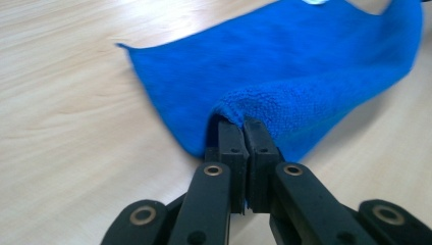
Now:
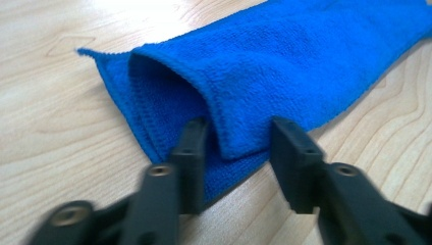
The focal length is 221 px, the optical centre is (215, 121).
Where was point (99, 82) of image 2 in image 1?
[130, 67]
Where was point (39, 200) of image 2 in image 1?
[97, 131]
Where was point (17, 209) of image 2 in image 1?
[86, 134]
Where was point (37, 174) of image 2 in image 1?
[95, 117]
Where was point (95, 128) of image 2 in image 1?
[128, 94]
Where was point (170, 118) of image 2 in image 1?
[175, 90]
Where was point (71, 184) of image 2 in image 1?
[114, 124]
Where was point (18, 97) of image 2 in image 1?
[83, 75]
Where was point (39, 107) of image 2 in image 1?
[95, 82]
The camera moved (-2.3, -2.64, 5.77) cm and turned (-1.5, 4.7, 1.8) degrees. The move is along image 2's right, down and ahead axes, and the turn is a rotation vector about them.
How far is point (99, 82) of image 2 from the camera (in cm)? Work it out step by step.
In image 1: (130, 67)
Lens distortion: small
With the camera's turn undone = (130, 67) rotated by (1.5, -4.7, -1.8) degrees = (106, 62)
Shift in y = 62 - 82 = -20 px
Pixels from centre = 62 - 121 = -59 px
Depth = (focal length * move down - pixels from centre * move ahead) / shift = (221 * (-2.64) - (-59) * 5.77) / (-20) = (-583.44 - (-340.43)) / (-20) = -243.01 / (-20) = 12.2 cm
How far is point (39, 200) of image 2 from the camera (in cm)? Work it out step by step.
In image 1: (97, 131)
Lens distortion: small
With the camera's turn undone = (97, 131) rotated by (1.5, -4.7, -1.8) degrees = (73, 130)
Shift in y = 130 - 200 = -70 px
Pixels from centre = 130 - 121 = 9 px
Depth = (focal length * move down - pixels from centre * move ahead) / shift = (221 * (-2.64) - 9 * 5.77) / (-70) = (-583.44 - 51.93) / (-70) = -635.37 / (-70) = 9.1 cm
